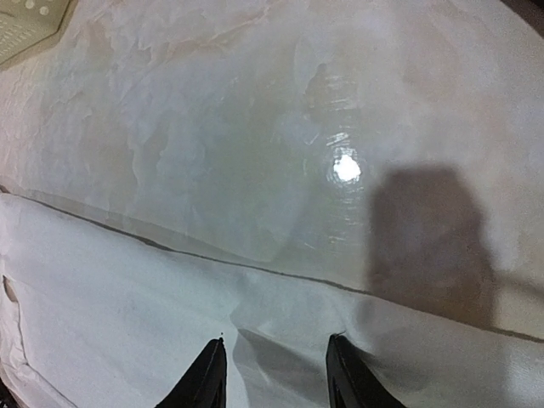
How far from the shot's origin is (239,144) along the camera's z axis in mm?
110

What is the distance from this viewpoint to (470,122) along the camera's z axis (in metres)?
0.079

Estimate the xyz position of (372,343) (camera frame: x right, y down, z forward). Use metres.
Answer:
(0.036, 0.050, 0.091)

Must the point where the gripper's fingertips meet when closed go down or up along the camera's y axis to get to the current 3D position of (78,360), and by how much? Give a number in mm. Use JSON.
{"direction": "down", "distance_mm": 65}

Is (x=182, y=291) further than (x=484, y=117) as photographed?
Yes

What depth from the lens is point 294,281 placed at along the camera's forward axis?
0.335 feet

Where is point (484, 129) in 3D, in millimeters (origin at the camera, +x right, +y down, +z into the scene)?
(71, -25, 78)

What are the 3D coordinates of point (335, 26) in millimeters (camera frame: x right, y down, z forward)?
(24, -68, 96)

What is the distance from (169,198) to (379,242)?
0.088m

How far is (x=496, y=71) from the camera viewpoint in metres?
0.074

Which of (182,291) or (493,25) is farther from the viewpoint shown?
(182,291)

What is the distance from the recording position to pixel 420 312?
0.282ft

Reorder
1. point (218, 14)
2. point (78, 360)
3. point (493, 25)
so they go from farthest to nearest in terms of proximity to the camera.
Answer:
point (78, 360)
point (218, 14)
point (493, 25)

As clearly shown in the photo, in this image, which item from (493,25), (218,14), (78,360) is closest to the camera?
(493,25)

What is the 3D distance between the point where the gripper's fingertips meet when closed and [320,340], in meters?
0.017

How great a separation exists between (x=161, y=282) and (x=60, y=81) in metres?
0.176

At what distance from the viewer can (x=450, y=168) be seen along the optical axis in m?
0.083

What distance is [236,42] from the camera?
111 mm

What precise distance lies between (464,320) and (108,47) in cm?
22.9

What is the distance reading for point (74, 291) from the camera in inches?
6.10

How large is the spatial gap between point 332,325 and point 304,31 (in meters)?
0.112

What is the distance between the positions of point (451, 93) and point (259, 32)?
7.9 cm

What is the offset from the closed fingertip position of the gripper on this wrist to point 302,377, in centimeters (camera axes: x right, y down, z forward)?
(1.0, 1.7, 0.7)

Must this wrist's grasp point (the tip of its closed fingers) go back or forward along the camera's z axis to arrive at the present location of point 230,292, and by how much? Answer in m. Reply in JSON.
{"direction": "forward", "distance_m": 0.018}

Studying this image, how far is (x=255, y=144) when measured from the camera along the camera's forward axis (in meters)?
0.107

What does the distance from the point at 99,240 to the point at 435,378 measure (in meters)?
0.174

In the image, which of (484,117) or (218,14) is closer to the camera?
(484,117)
